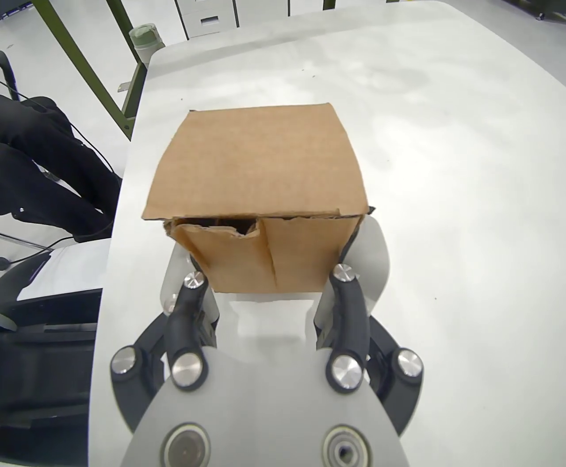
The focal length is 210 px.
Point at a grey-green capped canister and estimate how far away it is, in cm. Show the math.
Pixel: (146, 38)
Endpoints: (135, 50), (161, 38)
Apparent size = √((161 - 135)² + (50 - 38)²) = 29 px
Real size ≈ 8.3 cm
Distance from the camera = focal length · real size / apparent size = 210 · 8.3 / 29 = 60.1 cm
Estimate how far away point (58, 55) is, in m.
2.041
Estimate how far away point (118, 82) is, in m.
1.546
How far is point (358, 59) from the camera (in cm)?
28.5
